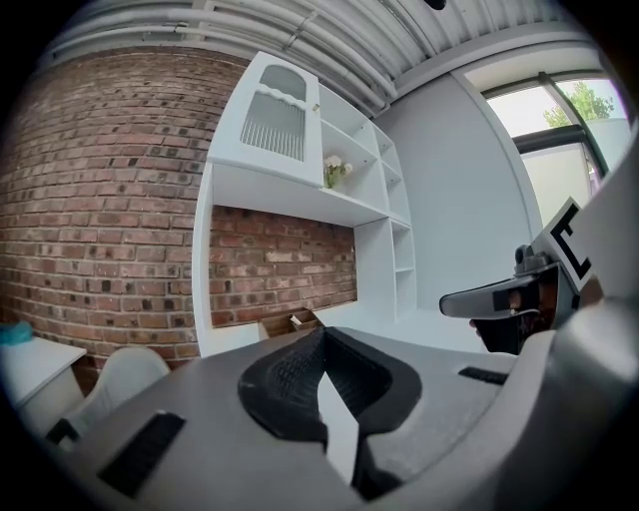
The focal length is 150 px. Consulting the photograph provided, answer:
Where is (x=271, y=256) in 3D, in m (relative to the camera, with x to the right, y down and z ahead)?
(-0.213, 0.015, 0.629)

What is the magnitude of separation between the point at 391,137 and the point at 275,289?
5.546ft

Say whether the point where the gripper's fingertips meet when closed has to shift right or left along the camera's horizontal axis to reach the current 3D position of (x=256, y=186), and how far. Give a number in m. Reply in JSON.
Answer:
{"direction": "left", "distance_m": 0.185}

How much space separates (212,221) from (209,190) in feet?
0.898

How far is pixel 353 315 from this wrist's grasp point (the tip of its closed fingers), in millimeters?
737

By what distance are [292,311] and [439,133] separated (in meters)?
1.672

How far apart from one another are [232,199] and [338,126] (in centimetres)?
80.2

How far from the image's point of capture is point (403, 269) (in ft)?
2.289

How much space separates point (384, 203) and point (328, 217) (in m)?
0.280

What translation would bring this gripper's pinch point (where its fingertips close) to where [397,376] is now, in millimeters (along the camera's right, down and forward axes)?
(22, -6, -65)

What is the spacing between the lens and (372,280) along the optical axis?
0.739 m

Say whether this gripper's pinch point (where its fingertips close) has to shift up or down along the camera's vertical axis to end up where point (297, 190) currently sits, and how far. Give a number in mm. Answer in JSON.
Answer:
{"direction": "up", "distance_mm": 239}

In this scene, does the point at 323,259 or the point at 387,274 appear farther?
the point at 323,259

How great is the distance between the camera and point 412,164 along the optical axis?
1.057m

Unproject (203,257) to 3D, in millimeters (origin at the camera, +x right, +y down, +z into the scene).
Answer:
(-260, 10, 284)

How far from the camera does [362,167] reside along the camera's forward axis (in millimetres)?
760

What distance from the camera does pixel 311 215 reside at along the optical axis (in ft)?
2.098

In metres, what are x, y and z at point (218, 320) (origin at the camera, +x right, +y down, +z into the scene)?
(-0.385, 0.254, 0.475)

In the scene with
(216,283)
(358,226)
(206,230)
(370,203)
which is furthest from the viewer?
(358,226)

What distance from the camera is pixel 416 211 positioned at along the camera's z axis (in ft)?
3.455

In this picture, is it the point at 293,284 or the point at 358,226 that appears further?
the point at 358,226

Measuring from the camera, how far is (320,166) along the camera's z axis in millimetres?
409

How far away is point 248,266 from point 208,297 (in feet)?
0.670

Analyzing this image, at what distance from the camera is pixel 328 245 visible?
828 millimetres

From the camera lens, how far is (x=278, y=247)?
651 millimetres

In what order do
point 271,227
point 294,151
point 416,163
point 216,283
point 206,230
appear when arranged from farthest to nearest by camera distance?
1. point 416,163
2. point 271,227
3. point 216,283
4. point 294,151
5. point 206,230

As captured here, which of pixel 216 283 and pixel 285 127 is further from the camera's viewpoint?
pixel 216 283
